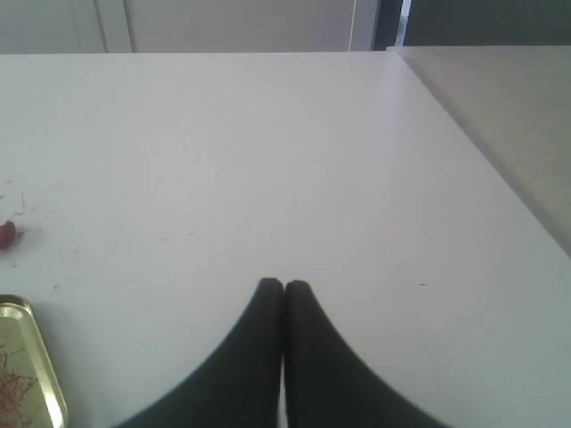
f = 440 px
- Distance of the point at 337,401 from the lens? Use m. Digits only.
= 0.064
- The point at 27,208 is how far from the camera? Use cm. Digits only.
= 40.0
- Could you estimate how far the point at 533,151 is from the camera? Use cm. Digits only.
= 47.7
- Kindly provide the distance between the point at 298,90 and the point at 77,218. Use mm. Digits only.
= 331
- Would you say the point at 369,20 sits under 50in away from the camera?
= yes
